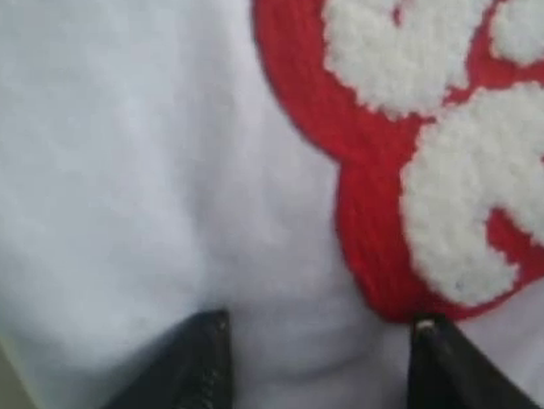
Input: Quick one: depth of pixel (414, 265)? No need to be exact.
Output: Approx. 11 centimeters.
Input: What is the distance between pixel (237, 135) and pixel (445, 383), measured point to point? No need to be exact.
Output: Approx. 5 centimeters.
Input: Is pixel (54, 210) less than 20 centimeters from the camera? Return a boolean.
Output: True
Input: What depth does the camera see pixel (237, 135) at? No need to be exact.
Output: Approx. 10 centimeters.
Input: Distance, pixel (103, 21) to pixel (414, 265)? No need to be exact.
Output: Approx. 6 centimeters.
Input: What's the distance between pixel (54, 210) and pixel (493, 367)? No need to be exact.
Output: Approx. 7 centimeters.
